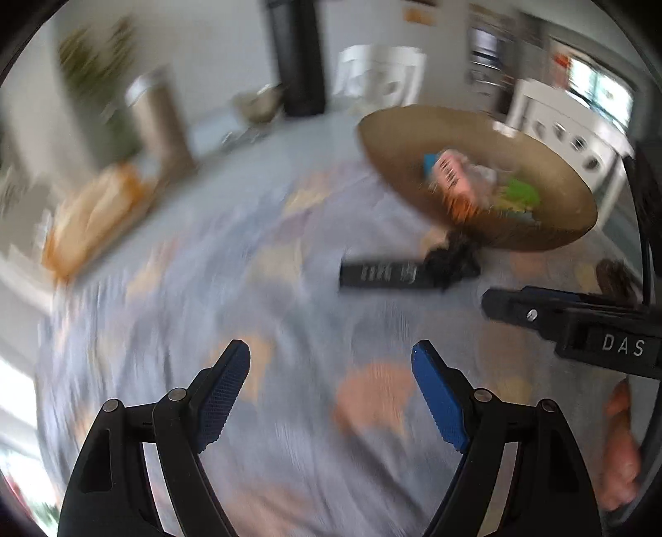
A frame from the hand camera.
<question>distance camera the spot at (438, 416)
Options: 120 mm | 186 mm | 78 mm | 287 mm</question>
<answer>78 mm</answer>
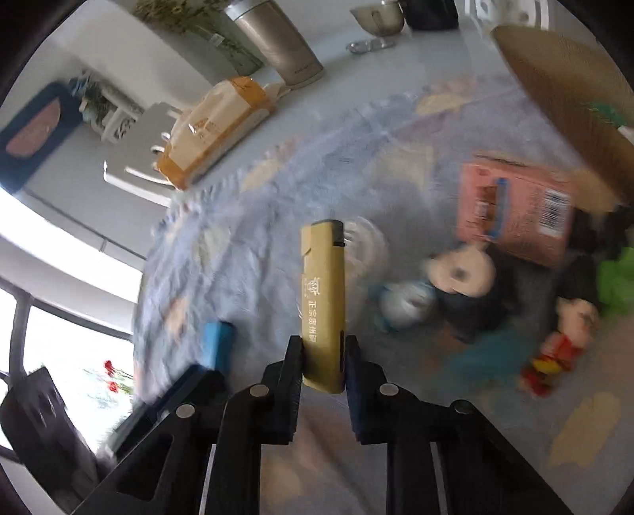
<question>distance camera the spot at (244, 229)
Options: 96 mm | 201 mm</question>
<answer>201 mm</answer>
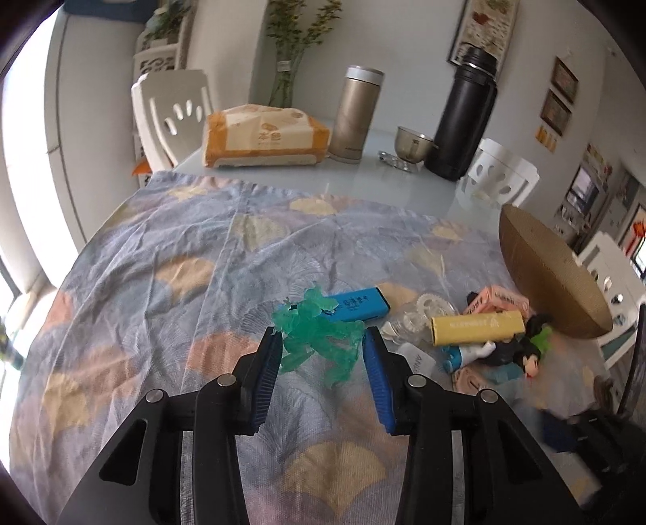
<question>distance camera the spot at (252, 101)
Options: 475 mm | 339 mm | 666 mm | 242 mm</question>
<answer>666 mm</answer>
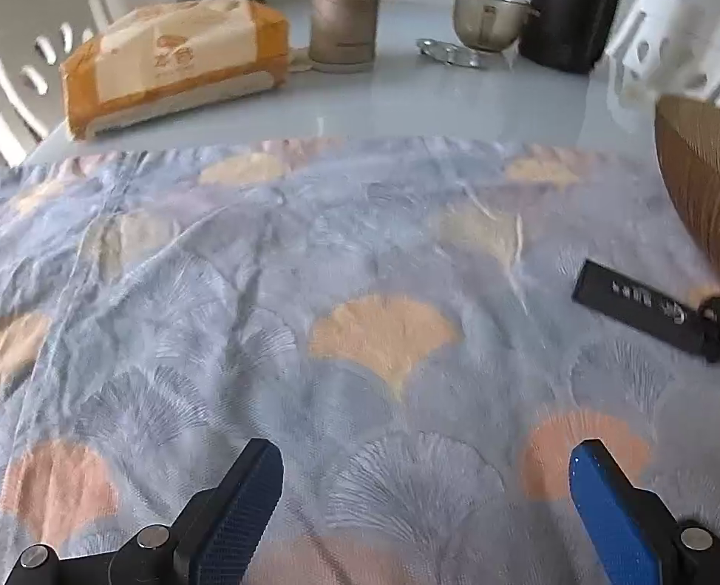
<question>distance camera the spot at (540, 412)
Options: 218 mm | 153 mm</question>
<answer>153 mm</answer>
